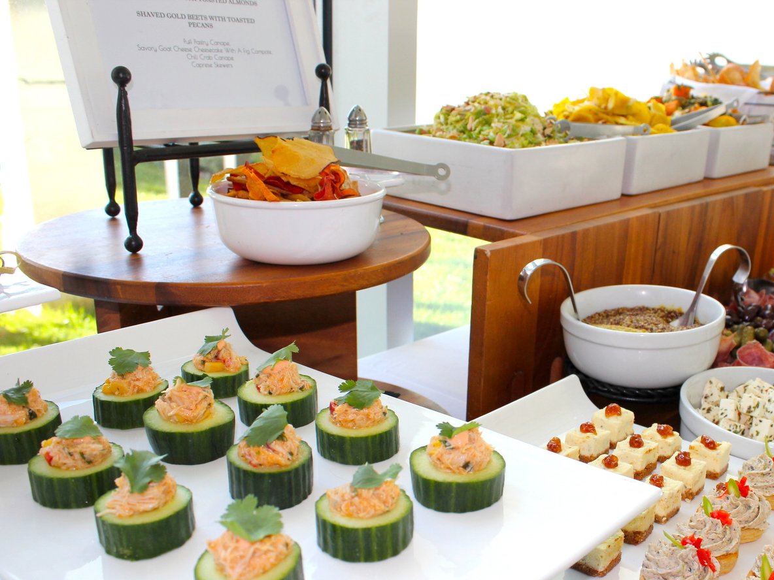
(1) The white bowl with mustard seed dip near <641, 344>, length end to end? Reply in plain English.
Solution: The true length of the white bowl with mustard seed dip near <641, 344>, not its pixel size, is 18 cm.
